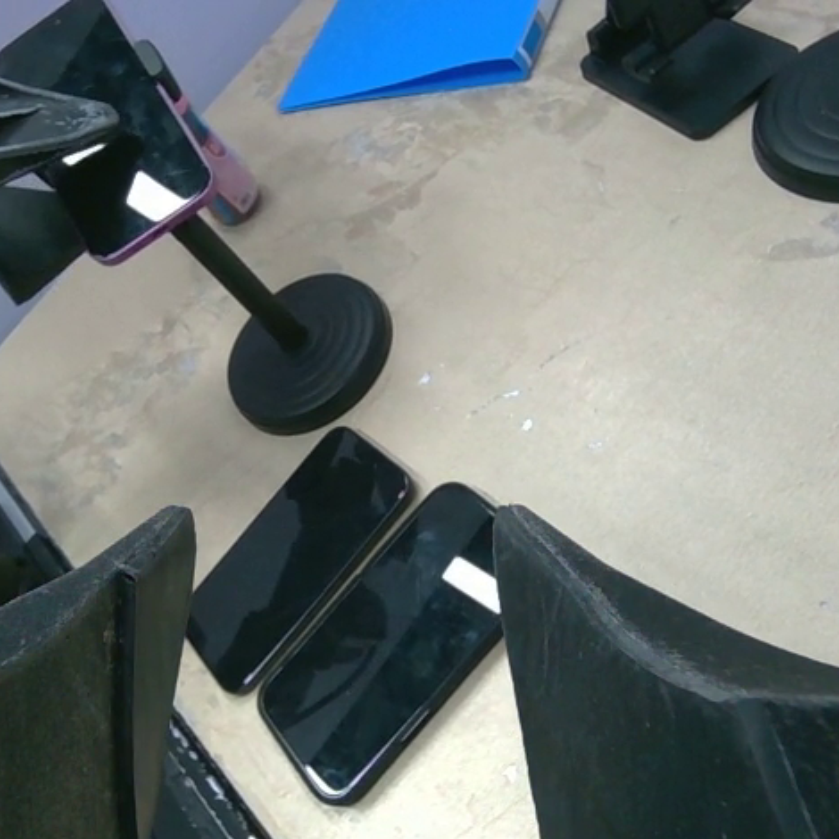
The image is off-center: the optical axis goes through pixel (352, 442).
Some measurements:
**Question:** Give the purple-edged phone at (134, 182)'s location relative to the fingertip point as (x, y, z) in cm; axes follow the camera with x right, y down, z forward.
**Answer:** -10.1, -13.8, 21.7

